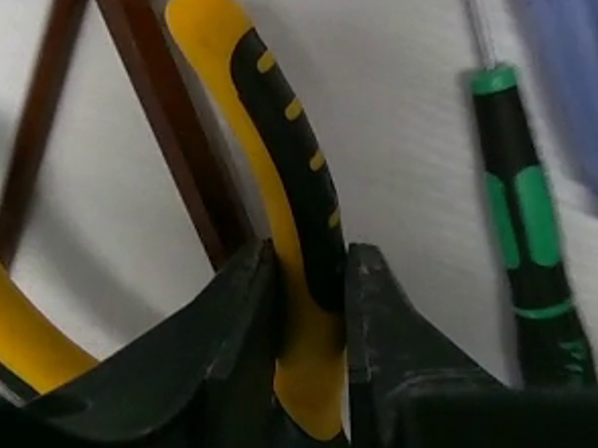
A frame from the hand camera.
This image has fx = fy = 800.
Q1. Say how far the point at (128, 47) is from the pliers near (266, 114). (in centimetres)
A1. 4.4cm

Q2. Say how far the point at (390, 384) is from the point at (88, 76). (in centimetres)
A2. 11.2cm

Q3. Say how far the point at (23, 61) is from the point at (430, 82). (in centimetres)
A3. 8.5cm

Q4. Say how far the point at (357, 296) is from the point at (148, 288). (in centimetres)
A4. 8.5cm

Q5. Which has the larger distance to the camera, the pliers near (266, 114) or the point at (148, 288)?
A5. The point at (148, 288).

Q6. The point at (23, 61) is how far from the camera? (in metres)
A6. Roughly 0.169m.

